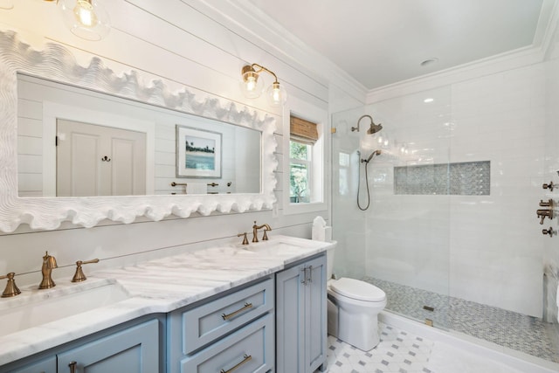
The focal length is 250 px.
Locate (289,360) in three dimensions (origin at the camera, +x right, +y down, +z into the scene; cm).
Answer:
(6, 99, 139)

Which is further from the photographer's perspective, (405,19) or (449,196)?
(449,196)

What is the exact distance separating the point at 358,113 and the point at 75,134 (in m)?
2.69

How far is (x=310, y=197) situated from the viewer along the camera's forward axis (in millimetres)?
2521

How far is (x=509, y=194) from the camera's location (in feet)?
7.91

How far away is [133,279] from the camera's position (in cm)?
103

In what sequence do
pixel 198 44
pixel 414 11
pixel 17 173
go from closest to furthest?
1. pixel 17 173
2. pixel 198 44
3. pixel 414 11

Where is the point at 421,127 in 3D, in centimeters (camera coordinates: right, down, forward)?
(164, -68, 284)

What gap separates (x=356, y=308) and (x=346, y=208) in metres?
1.17

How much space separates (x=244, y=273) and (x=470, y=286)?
107 inches

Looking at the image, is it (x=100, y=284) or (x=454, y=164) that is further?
(x=454, y=164)

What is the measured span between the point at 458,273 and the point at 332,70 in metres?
2.60

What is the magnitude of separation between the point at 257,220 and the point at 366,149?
6.11 ft

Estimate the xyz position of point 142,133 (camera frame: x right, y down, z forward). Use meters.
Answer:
(-0.72, -0.28, 1.29)

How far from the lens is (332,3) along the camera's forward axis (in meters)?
1.79

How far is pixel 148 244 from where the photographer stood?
1306 millimetres

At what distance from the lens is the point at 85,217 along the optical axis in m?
1.08

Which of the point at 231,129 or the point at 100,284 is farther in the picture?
the point at 231,129

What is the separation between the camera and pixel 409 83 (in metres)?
3.03

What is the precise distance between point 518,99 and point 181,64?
10.0ft

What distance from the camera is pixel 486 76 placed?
2.55 m

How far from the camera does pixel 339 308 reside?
209 cm

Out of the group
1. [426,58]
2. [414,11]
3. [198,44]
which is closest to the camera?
[198,44]
